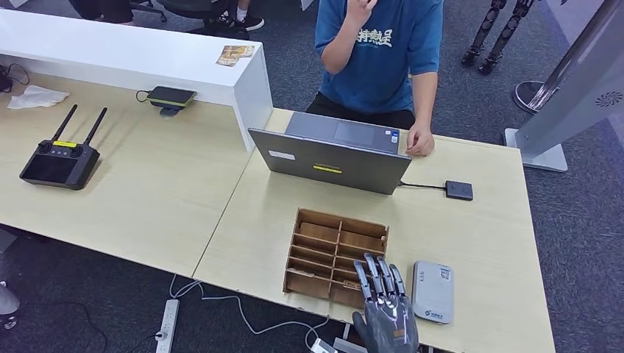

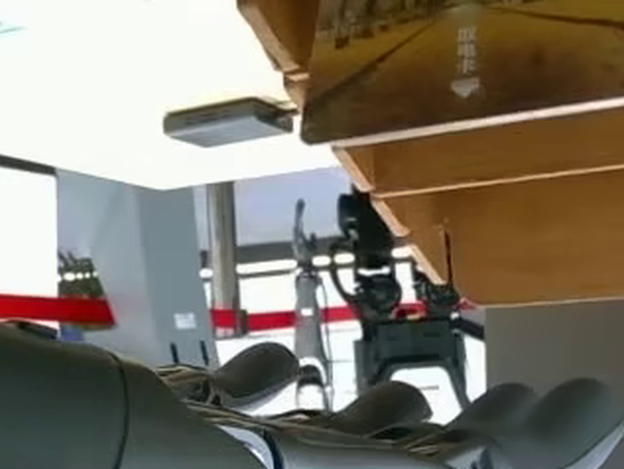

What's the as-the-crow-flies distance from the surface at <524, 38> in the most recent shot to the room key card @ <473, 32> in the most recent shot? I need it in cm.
0.9cm
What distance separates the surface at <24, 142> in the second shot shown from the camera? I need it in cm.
61.0cm
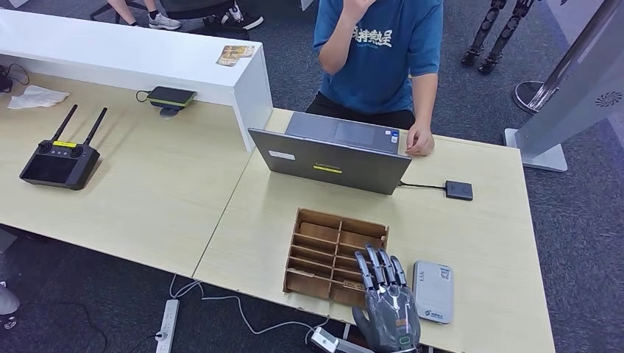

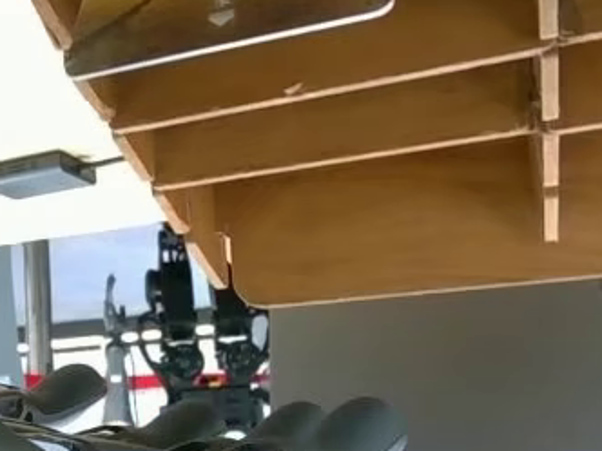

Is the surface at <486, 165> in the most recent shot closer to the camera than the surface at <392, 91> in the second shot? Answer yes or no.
no
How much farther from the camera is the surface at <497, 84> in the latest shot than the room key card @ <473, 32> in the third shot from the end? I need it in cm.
7.0cm
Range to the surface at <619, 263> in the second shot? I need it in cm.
24.1cm
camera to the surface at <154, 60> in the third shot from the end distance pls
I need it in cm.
44.8cm
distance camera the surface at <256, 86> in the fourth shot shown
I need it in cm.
18.6cm
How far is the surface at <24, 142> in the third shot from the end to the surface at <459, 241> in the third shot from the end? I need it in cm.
43.1cm
